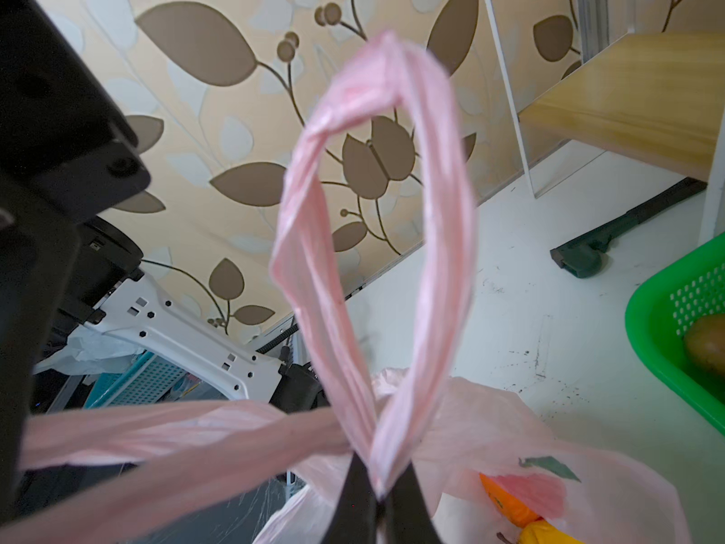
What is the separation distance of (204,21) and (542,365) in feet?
2.138

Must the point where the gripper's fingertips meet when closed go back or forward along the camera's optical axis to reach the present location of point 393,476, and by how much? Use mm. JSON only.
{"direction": "back", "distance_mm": 25}

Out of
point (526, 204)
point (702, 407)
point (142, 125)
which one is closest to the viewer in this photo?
point (702, 407)

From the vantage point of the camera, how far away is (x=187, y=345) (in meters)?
0.343

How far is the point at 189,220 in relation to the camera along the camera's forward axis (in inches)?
23.60

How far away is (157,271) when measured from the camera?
0.641 metres

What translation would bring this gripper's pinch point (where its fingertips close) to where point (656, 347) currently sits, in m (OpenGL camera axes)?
(0.250, -0.013, -0.154)

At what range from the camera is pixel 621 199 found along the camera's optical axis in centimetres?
45.4

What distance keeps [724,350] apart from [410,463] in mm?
353

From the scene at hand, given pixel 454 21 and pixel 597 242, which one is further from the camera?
pixel 454 21

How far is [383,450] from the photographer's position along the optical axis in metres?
0.077

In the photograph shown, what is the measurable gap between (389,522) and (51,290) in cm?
9.5

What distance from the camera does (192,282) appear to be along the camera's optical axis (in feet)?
2.188

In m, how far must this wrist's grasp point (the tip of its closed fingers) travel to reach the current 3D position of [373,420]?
0.017

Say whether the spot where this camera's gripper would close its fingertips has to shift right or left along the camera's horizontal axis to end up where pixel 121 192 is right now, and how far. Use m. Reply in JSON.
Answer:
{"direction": "left", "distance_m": 0.081}

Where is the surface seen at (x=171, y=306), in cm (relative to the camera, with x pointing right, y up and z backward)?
(-20.4, -3.4, -34.1)

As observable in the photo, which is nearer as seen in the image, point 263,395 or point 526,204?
point 263,395

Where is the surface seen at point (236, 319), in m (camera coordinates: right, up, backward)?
(-0.294, -0.105, -0.742)

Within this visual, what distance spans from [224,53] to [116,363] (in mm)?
719

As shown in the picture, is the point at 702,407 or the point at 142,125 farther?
the point at 142,125

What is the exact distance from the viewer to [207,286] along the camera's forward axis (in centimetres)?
68.1

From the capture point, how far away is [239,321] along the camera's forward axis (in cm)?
74.6

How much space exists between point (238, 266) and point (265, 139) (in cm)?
25.8

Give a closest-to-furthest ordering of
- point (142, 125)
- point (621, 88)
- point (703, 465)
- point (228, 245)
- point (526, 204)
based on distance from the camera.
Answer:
1. point (703, 465)
2. point (621, 88)
3. point (142, 125)
4. point (526, 204)
5. point (228, 245)

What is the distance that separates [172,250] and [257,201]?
0.191 metres

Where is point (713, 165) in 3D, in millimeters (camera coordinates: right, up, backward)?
(291, 83, -232)

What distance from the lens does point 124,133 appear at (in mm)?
97
